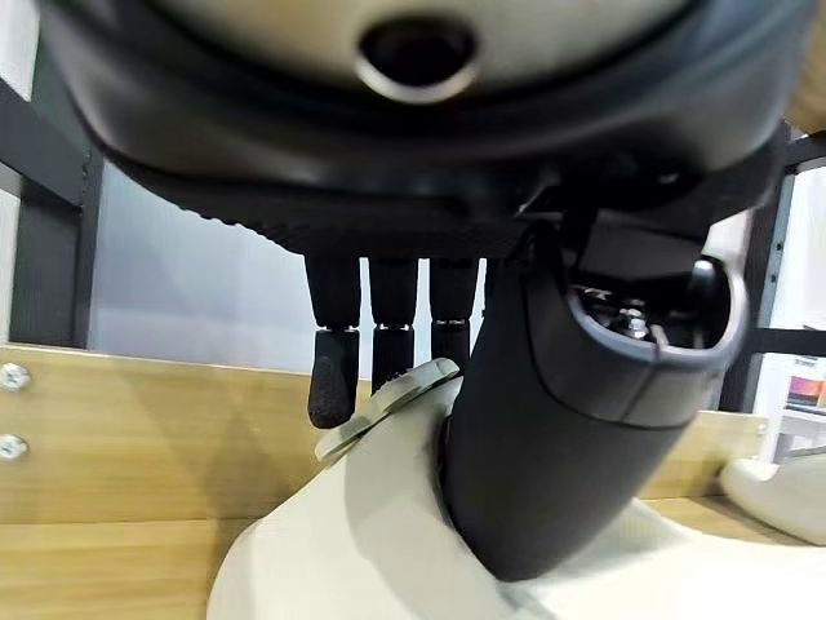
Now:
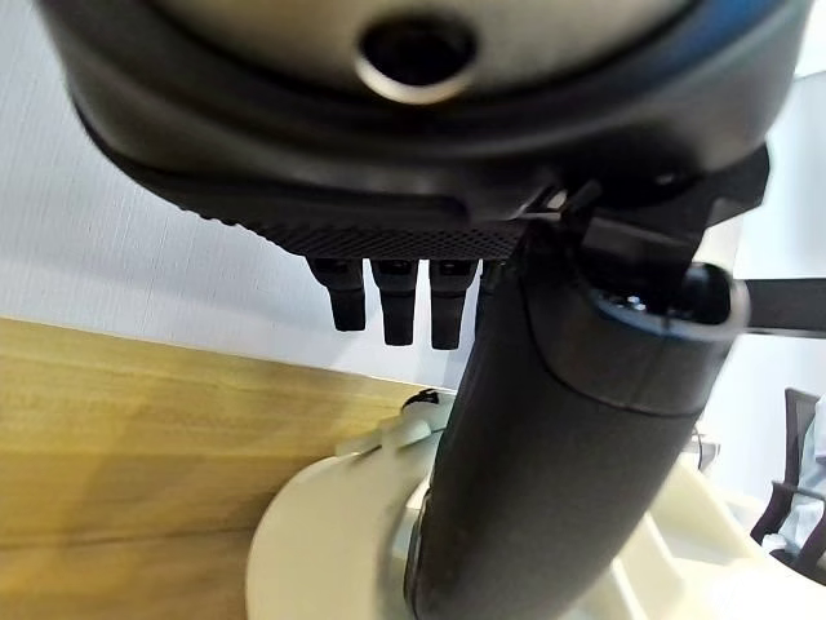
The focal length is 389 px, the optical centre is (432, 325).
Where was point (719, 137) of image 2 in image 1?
on the gripper
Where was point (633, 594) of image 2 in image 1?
out of view
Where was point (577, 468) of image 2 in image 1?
on the gripper
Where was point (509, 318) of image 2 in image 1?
on the gripper
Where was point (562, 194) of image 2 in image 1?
on the gripper
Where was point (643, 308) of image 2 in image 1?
on the gripper
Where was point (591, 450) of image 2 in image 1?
on the gripper
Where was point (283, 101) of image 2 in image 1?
on the gripper
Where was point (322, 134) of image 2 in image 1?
on the gripper
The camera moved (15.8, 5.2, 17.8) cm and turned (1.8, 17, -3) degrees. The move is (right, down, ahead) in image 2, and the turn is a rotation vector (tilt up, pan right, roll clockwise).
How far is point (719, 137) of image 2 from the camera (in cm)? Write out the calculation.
Match in image 1: it moves with the camera, so can't triangulate
Depth: about 4.9 cm
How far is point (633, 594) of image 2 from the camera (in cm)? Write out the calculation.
Match in image 1: out of view, so can't triangulate
Depth: about 11.6 cm
